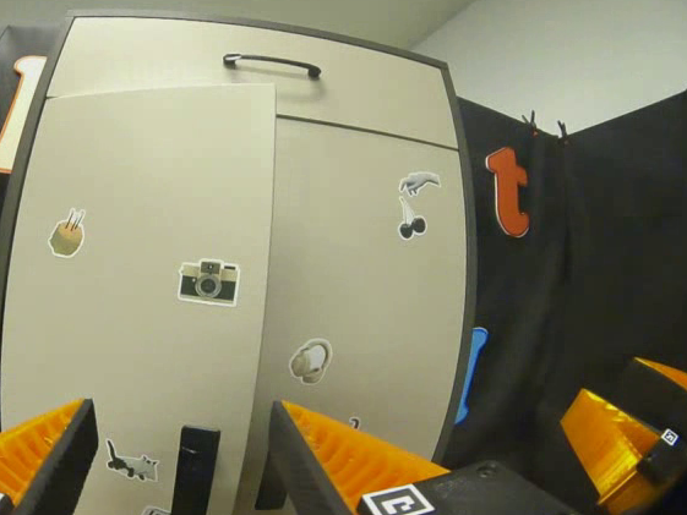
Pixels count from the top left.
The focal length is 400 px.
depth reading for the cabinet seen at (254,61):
364 millimeters
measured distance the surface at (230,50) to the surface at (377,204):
243 millimeters
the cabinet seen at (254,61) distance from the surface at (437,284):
324 millimeters
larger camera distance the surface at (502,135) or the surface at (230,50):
the surface at (502,135)
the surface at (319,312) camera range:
352 millimeters
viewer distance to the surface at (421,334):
386 millimeters
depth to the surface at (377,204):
385 millimeters
